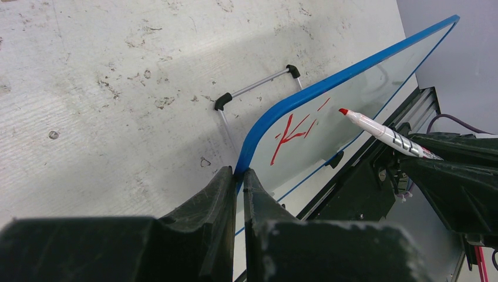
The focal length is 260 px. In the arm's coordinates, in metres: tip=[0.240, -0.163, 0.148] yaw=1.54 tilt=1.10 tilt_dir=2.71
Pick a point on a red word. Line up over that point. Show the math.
Red word: pixel (286, 138)
Spot straight below the gripper: (161, 168)
Error right in the picture ≈ 0.026 m
Error up in the picture ≈ 0.021 m
Picture right, in the arm's axes = (cos(yaw), sin(yaw)) = (cos(1.54), sin(1.54)) = (0.031, 1.000)
Picture up, in the arm's axes = (-sin(yaw), cos(yaw)) = (-1.000, 0.031)
Move = error right · picture right + error up · picture up = 0.026 · (0.031, 1.000) + 0.021 · (-1.000, 0.031) = (-0.020, 0.027) m
New position = tip + move = (0.240, -0.163) + (-0.020, 0.027) = (0.220, -0.136) m
Length of the move = √((-0.020)² + 0.027²) = 0.034 m
Already lined up (within 0.02 m)? 0.034 ≥ 0.02, so no
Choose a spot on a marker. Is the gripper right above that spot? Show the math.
Marker: pixel (391, 138)
Spot straight below the gripper: (161, 168)
Error right in the picture ≈ 0.096 m
Error up in the picture ≈ 0.023 m
Picture right, in the arm's axes = (cos(yaw), sin(yaw)) = (cos(1.54), sin(1.54)) = (0.031, 1.000)
Picture up, in the arm's axes = (-sin(yaw), cos(yaw)) = (-1.000, 0.031)
Move = error right · picture right + error up · picture up = 0.096 · (0.031, 1.000) + 0.023 · (-1.000, 0.031) = (-0.020, 0.097) m
New position = tip + move = (0.240, -0.163) + (-0.020, 0.097) = (0.220, -0.066) m
Length of the move = √((-0.020)² + 0.097²) = 0.099 m
Lined up (within 0.02 m)? 0.099 ≥ 0.02, so no
